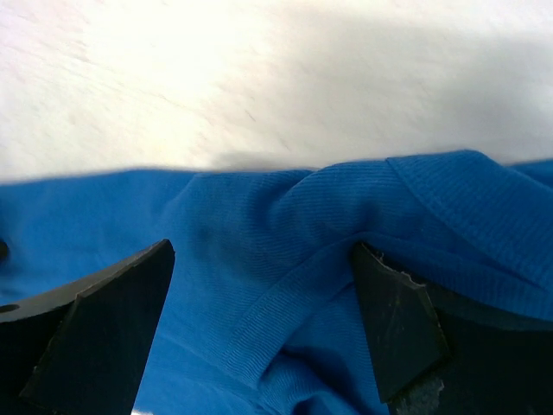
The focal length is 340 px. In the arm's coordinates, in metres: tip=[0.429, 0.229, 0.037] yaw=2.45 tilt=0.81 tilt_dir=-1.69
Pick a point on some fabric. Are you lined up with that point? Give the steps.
Fabric: pixel (260, 335)
Going straight down, the gripper lands at: (270, 245)
Offset right in the image: about -0.004 m
Offset up in the image: about -0.046 m
Image right, in the arm's axes = (cos(yaw), sin(yaw)) = (cos(2.45), sin(2.45)) = (-0.770, 0.638)
Image up, in the arm's axes = (-sin(yaw), cos(yaw)) = (-0.638, -0.770)
Move = offset right * image right + offset up * image up = -0.004 * (-0.770, 0.638) + (-0.046) * (-0.638, -0.770) = (0.032, 0.033) m
New position = tip + move = (0.429, 0.229) + (0.032, 0.033) = (0.461, 0.262) m
Length of the move = sqrt(0.032^2 + 0.033^2) = 0.046 m
Lined up (within 0.02 m)? 0.046 >= 0.02, so no
